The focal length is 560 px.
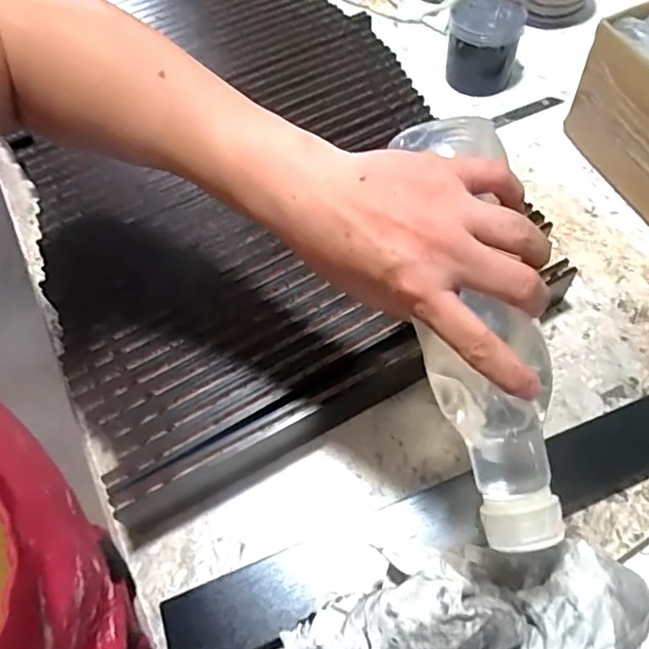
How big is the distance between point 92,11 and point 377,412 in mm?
324

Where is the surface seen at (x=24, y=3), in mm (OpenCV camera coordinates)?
(-153, -165, 303)

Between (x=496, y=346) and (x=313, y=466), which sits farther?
(x=313, y=466)

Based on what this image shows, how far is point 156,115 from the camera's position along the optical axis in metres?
0.300

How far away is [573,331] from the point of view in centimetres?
48.6

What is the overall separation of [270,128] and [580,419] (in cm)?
32.8

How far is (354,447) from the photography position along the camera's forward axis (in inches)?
17.66

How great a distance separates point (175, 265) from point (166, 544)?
0.227 m

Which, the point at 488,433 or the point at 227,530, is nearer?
the point at 488,433

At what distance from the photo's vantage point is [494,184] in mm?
267

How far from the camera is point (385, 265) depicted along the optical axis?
0.860ft

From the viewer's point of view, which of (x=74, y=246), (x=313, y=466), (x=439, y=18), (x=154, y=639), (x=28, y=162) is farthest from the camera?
(x=439, y=18)

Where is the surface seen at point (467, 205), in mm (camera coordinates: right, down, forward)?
(67, -56, 260)

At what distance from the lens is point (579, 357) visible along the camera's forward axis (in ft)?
1.551

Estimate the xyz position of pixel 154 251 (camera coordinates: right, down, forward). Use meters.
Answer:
(-0.149, -0.064, 0.511)

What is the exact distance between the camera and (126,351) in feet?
1.470

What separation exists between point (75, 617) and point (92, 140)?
0.775 feet

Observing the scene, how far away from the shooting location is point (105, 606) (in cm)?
25.9

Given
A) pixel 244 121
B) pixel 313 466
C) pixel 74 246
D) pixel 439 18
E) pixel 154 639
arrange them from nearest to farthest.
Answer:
pixel 244 121 → pixel 154 639 → pixel 313 466 → pixel 74 246 → pixel 439 18

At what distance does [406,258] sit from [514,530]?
14.9cm

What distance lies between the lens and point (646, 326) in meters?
0.482

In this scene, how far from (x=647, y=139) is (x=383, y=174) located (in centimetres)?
37.0

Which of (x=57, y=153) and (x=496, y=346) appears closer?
(x=496, y=346)
